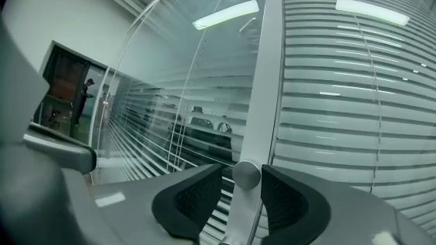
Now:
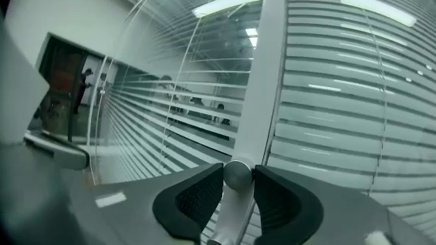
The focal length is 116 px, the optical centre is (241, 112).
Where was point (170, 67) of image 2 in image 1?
[172, 78]
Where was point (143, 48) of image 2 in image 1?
[145, 60]
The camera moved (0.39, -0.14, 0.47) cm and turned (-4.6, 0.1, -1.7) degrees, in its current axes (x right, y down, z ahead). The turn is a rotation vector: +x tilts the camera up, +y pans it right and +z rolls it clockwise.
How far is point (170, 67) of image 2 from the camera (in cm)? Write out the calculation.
Same point in image 1: (172, 78)
Lens distortion: too large to triangulate
Estimated depth: about 24.5 cm
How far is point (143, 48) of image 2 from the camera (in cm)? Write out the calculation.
Same point in image 1: (145, 60)
Lens distortion: too large to triangulate
Estimated depth: about 34.2 cm
